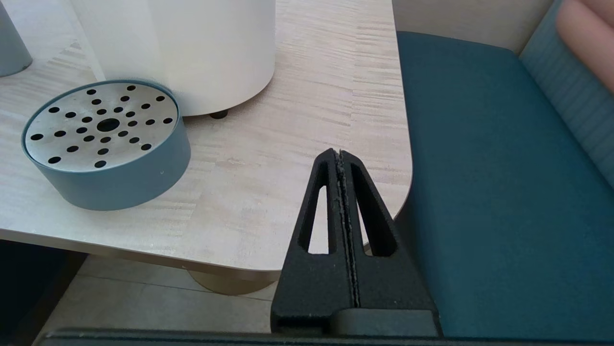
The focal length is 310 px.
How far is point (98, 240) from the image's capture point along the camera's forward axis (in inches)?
9.61

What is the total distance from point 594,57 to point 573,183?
1.288 feet

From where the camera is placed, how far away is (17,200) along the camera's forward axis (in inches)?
10.20

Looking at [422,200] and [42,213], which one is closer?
[42,213]

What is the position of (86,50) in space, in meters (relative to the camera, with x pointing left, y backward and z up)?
(0.206, -0.282, 0.115)

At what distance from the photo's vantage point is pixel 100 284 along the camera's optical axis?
970 mm

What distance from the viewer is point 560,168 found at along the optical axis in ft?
2.577

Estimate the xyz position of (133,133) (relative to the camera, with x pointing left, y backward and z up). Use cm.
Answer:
(14.5, -25.4, 3.4)

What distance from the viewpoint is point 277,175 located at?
303 millimetres

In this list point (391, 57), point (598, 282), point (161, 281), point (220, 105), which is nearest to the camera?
point (220, 105)

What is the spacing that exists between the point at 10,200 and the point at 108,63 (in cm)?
14.4

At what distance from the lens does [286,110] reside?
14.45 inches

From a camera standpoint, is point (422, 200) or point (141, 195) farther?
point (422, 200)

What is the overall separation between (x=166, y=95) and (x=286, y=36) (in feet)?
0.845

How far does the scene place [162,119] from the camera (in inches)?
10.61

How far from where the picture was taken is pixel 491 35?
1.240m

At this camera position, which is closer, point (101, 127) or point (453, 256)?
point (101, 127)

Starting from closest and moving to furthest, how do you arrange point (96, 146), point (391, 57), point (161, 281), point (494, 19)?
point (96, 146), point (391, 57), point (161, 281), point (494, 19)

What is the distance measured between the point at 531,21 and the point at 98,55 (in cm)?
146.4

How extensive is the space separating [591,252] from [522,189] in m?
0.177

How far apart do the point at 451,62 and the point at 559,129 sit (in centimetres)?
40.9

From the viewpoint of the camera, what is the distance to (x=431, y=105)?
0.923m

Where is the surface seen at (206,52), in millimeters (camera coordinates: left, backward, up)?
(93, -282, 113)
